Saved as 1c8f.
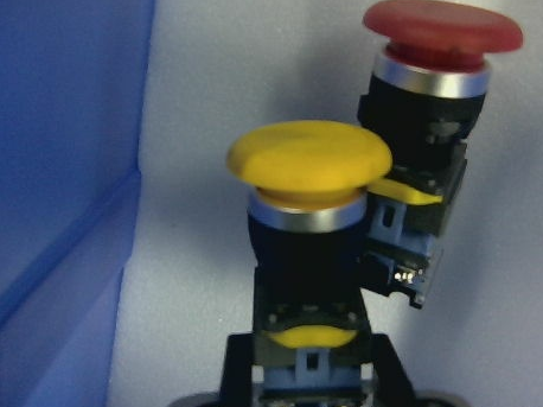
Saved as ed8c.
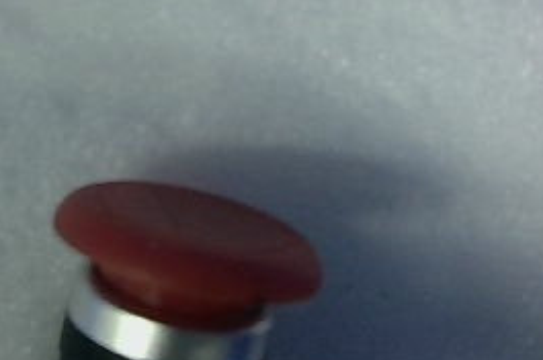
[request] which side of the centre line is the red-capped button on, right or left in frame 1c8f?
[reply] Right
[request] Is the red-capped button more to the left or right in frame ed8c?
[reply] Left
